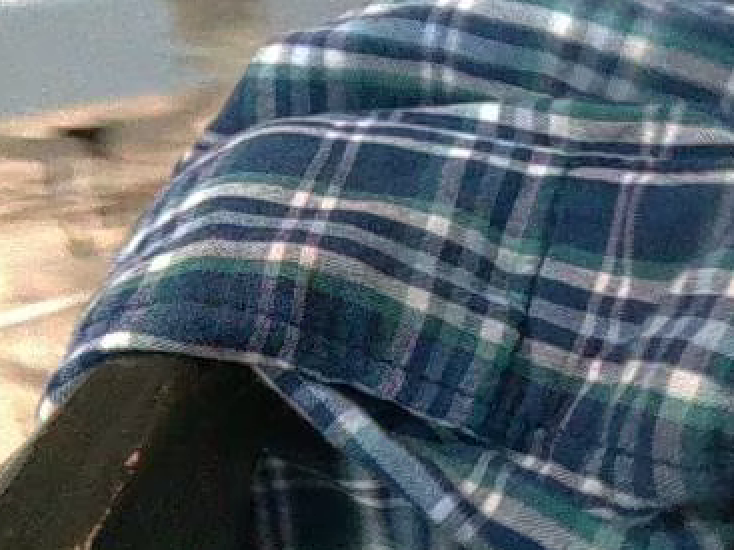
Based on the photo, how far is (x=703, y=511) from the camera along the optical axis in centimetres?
7.5

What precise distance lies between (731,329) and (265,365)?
46mm

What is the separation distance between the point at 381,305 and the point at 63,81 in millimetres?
259

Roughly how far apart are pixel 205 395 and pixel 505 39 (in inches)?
2.40

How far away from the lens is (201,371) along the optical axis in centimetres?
7.8

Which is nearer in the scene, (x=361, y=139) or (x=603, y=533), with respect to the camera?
(x=603, y=533)

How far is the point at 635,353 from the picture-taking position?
0.271ft

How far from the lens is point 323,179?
0.095 meters

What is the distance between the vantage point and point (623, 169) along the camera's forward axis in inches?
3.69

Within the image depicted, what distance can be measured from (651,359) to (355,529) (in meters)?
0.039

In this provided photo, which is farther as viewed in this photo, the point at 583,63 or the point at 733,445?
the point at 583,63

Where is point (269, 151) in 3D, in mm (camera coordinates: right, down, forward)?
(-11, -14, 98)

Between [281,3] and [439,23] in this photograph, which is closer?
[439,23]

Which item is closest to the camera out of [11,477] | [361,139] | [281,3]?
[11,477]

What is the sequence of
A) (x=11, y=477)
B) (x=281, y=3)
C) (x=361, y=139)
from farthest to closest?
1. (x=281, y=3)
2. (x=361, y=139)
3. (x=11, y=477)

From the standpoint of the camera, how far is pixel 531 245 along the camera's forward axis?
0.302ft

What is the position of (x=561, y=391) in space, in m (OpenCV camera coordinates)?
(0.021, 0.013, 0.087)

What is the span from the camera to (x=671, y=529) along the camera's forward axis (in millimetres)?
75

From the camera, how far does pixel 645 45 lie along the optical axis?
3.95 inches

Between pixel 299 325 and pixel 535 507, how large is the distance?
1.17 inches

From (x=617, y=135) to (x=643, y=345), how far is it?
28 millimetres

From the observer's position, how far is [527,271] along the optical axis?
9.1 centimetres

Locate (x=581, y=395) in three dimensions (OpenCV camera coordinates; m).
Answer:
(0.023, 0.013, 0.085)
